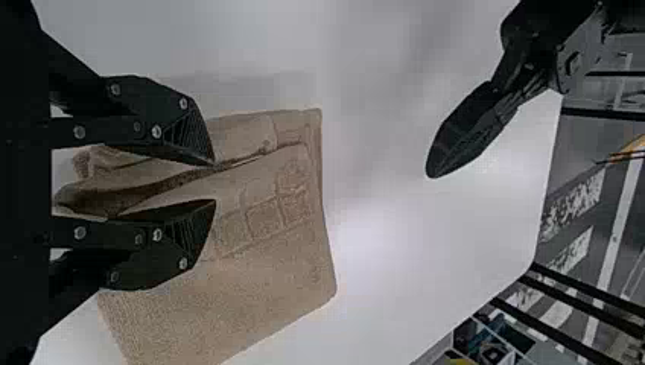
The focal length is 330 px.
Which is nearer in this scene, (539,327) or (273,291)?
(273,291)

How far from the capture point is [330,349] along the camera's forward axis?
425 millimetres

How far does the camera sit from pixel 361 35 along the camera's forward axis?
32.3 cm

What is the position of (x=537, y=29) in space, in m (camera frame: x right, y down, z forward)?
(0.172, -0.124, 0.268)

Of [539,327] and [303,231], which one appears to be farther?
[539,327]

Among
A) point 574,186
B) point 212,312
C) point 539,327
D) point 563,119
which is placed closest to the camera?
point 212,312

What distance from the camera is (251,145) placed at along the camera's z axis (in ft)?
0.816

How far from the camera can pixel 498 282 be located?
2.148 ft

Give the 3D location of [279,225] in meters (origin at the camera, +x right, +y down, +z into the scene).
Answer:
(-0.041, 0.038, 0.281)

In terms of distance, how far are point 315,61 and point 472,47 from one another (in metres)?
0.239

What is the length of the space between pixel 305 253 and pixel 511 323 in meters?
2.908

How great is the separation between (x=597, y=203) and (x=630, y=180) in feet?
3.317

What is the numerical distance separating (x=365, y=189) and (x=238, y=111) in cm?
17.5

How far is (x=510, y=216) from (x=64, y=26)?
0.670m

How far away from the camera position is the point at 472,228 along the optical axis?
0.546 meters

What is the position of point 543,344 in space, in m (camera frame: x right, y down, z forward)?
(1.503, 1.136, 2.272)

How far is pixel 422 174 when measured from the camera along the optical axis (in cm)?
43.6

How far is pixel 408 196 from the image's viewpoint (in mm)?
432

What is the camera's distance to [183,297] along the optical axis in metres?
0.247

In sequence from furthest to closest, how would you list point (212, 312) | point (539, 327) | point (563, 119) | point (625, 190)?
point (625, 190), point (563, 119), point (539, 327), point (212, 312)

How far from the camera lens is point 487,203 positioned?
0.552 metres

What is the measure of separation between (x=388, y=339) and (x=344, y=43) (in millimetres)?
417

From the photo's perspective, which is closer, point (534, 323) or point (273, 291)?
point (273, 291)
